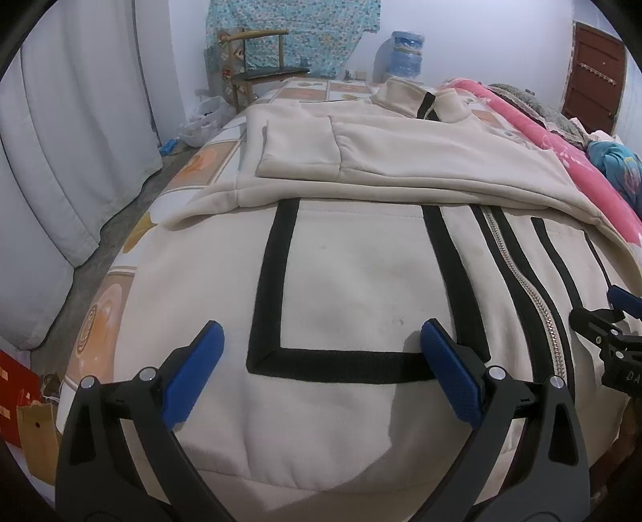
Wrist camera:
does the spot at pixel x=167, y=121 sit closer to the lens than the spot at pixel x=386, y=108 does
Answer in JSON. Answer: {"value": false}
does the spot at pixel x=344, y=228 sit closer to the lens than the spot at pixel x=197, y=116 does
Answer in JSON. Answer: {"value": true}
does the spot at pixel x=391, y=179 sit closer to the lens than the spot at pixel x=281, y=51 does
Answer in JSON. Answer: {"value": true}
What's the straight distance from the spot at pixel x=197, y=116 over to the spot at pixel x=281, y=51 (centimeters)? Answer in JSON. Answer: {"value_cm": 79}
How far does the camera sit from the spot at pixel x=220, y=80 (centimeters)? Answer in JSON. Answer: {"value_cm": 157}
